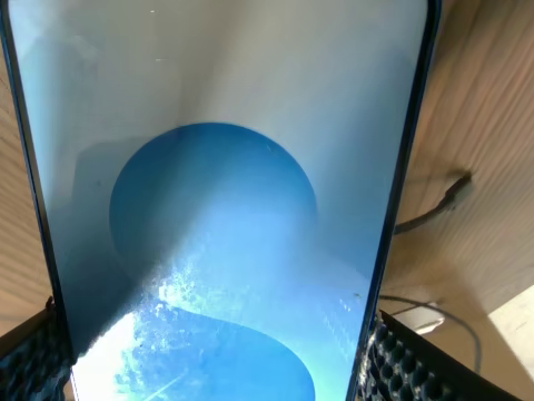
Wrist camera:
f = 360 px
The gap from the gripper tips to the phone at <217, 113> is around 5.8cm.
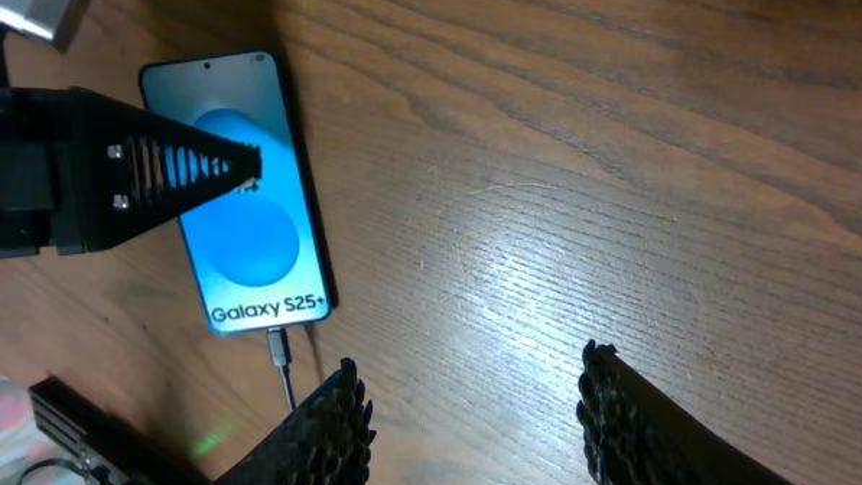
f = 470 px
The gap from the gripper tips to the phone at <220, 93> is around 22.6cm.
